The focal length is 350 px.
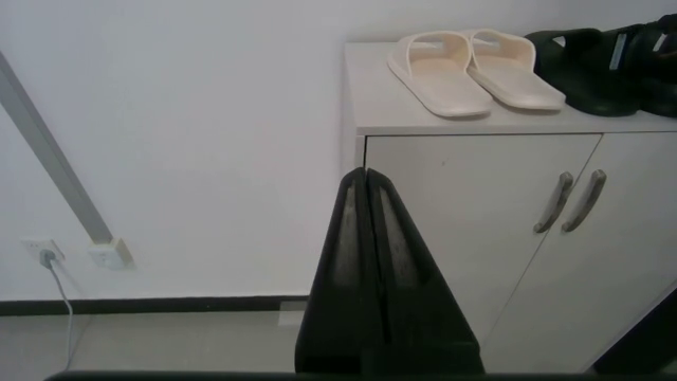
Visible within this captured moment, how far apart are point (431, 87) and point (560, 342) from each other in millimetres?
529

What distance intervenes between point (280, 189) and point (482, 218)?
37.9 cm

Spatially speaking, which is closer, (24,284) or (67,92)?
(67,92)

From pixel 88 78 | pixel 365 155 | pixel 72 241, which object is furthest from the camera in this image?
pixel 72 241

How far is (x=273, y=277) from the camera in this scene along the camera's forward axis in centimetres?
80.5

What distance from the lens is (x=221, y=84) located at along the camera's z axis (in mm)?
526

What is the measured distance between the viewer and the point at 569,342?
0.587 m

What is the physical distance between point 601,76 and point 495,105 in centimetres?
13.2

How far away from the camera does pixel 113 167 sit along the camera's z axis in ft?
1.987

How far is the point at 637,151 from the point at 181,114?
1.952 feet

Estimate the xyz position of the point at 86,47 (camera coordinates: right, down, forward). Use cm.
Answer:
(-35.2, -20.9, 48.4)

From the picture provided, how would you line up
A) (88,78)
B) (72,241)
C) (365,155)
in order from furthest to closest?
(72,241) > (88,78) > (365,155)

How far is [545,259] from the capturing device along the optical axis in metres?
0.432

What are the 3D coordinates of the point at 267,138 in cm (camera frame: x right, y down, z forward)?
(-11.4, -9.5, 58.3)

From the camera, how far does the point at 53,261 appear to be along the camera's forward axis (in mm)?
742

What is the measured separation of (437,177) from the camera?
336 mm

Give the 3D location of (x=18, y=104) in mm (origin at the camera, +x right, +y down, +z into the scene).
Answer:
(-479, -137, 518)

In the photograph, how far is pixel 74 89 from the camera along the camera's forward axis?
20.47 inches

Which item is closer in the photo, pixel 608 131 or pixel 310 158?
pixel 608 131

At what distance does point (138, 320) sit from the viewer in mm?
850

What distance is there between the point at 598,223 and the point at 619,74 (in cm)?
16.6

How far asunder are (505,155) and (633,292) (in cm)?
36.6

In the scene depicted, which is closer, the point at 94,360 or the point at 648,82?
the point at 648,82
